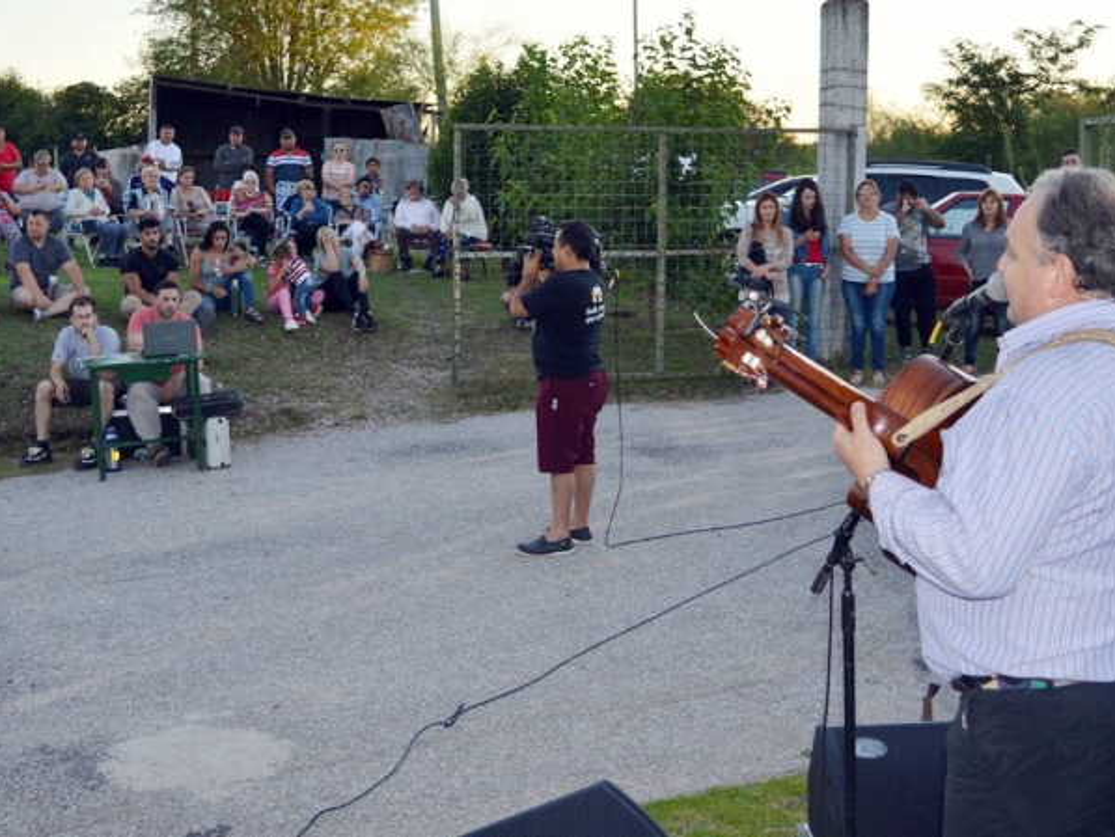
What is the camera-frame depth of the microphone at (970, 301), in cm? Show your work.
Opposite edges: (942, 317), (1006, 295)
Real size across the line of sight ≈ 23.4 cm
Apparent size = √((1006 − 942)² + (317 − 295)²) = 68 px
Focal length ≈ 1440 px
Depth = focal length × real size ÷ apparent size = 1440 × 23.4 ÷ 68 = 495.5 cm
